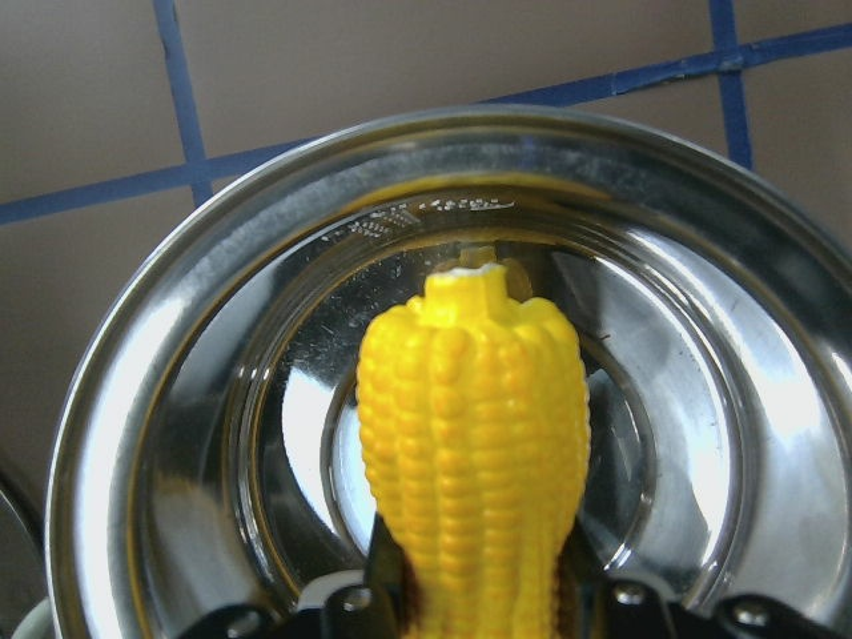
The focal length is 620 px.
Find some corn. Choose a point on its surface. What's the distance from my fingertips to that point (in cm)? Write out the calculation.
Where the fingertips would meet: at (474, 544), depth ≈ 16.0 cm
Corn: at (473, 426), depth ≈ 12.3 cm
Ahead = object depth − fingertip depth = 12.3 − 16.0 = -3.7 cm
Right of the fingertips ≈ -0.3 cm
Down from the fingertips ≈ -3.7 cm
Total distance = √(ahead² + right² + down²) = √((-3.7)² + (-0.3)² + (-3.7)²) = 5.2 cm
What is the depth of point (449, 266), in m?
0.21
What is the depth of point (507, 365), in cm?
12.3
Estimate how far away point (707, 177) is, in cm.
14.7
